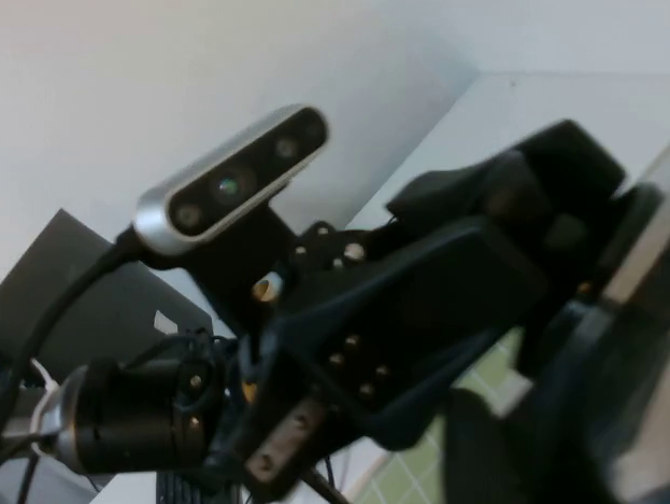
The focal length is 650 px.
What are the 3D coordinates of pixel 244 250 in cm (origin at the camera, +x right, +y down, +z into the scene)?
(-3.5, -0.1, 25.5)

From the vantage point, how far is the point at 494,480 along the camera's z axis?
0.276 ft

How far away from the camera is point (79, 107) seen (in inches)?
43.25

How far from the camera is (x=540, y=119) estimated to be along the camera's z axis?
3.149 ft

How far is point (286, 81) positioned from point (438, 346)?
1045 millimetres

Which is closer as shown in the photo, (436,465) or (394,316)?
(394,316)

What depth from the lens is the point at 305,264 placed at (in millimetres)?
240

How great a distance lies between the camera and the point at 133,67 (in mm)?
1089

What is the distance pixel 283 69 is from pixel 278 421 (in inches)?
40.50

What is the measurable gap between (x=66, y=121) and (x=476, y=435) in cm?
113.8

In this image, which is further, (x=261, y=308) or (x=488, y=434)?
(x=261, y=308)

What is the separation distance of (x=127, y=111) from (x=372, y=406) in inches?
40.70

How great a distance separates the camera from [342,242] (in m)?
0.23

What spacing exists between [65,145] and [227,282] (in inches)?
38.63

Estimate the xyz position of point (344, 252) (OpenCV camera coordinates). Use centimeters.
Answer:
(0.3, 0.0, 23.0)

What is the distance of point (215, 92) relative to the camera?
3.740ft

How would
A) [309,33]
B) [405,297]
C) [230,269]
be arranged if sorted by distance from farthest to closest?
[309,33] > [230,269] > [405,297]

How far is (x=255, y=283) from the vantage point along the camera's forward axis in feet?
0.83

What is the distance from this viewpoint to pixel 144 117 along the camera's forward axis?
112.6 cm

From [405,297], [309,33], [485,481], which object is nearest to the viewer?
[485,481]

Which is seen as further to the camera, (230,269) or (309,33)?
(309,33)

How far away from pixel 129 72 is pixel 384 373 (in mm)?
1025

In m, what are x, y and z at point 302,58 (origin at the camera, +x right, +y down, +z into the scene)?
(-0.057, -0.341, 1.164)
